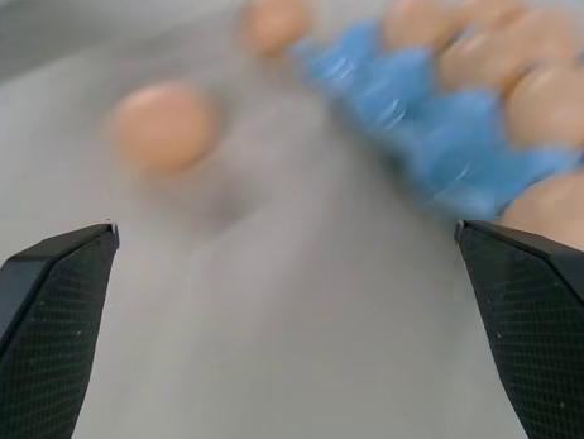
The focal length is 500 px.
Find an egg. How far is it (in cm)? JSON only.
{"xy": [163, 127], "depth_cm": 23.0}
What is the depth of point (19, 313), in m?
0.063
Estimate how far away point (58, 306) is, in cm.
7.3
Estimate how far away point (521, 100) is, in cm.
21.4
